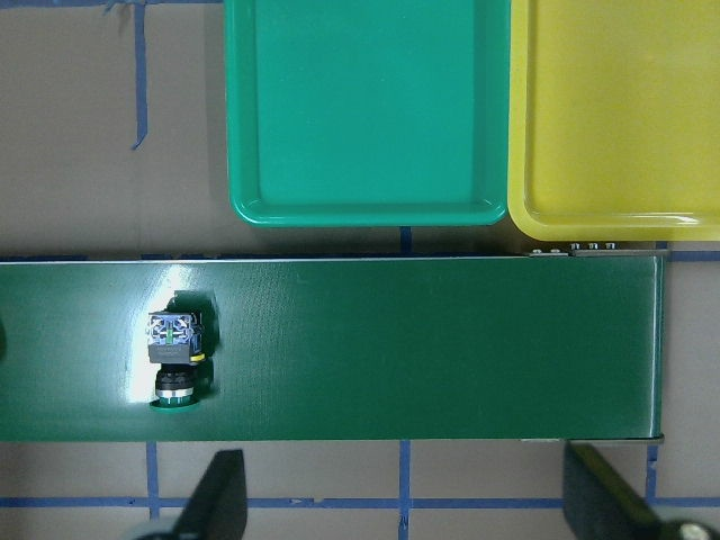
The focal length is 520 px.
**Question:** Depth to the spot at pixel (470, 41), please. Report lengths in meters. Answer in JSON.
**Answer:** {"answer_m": 0.471}

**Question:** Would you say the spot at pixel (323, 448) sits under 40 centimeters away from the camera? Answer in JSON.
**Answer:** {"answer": false}

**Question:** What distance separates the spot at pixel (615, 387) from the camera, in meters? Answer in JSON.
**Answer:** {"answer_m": 0.424}

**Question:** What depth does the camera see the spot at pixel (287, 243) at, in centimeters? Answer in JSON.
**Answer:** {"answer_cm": 49.1}

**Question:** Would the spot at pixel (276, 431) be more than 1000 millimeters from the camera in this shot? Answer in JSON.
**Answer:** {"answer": false}

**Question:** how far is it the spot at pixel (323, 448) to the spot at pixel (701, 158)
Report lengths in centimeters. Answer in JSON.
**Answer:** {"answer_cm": 44.6}

